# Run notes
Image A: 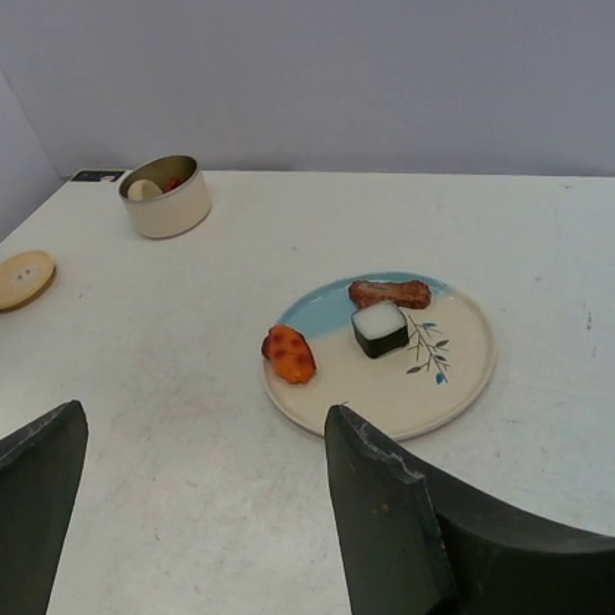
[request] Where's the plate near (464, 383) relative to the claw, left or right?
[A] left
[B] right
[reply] [B]
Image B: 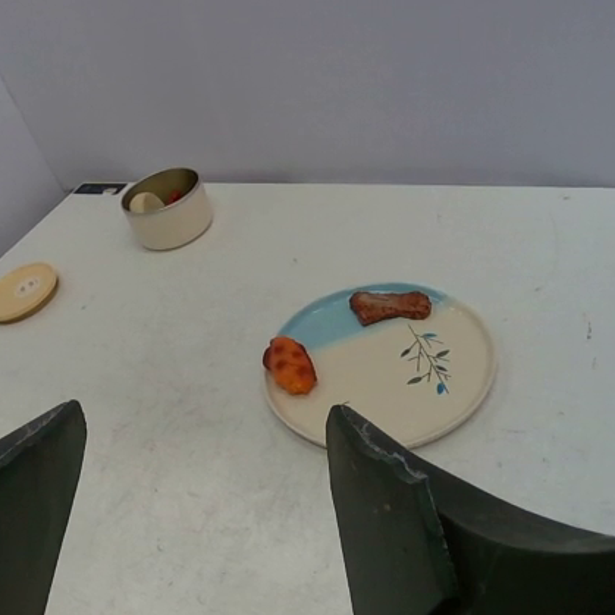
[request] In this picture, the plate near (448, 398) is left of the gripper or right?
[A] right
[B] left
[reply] [A]
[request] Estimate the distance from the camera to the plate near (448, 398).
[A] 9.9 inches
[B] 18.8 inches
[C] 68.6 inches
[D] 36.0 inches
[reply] [B]
